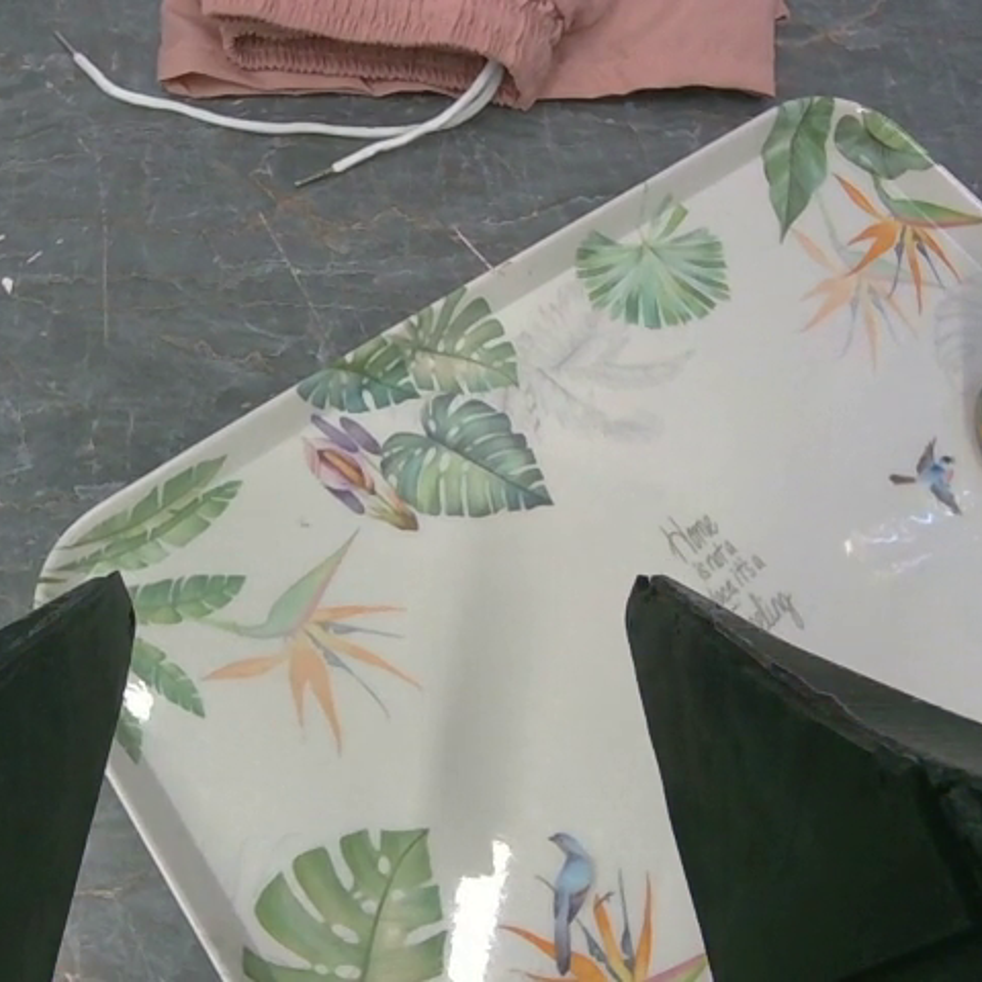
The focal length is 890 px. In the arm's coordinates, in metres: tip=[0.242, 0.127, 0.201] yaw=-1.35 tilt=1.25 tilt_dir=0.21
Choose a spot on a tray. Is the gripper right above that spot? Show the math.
Tray: at (506, 676)
Going straight down, the gripper lands at: (366, 722)
Offset right in the image ≈ 0.052 m
Offset up in the image ≈ 0.017 m
Image right, in the arm's axes = (cos(yaw), sin(yaw)) = (cos(-1.35), sin(-1.35)) = (0.219, -0.976)
Image up, in the arm's axes = (-sin(yaw), cos(yaw)) = (0.976, 0.219)
Move = offset right · image right + offset up · image up = 0.052 · (0.219, -0.976) + 0.017 · (0.976, 0.219) = (0.028, -0.047) m
Goal = tip + move = (0.242, 0.127) + (0.028, -0.047) = (0.270, 0.080) m
Length of the move = √(0.028² + (-0.047)²) = 0.055 m
Lined up (within 0.02 m)? 0.055 ≥ 0.02, so no
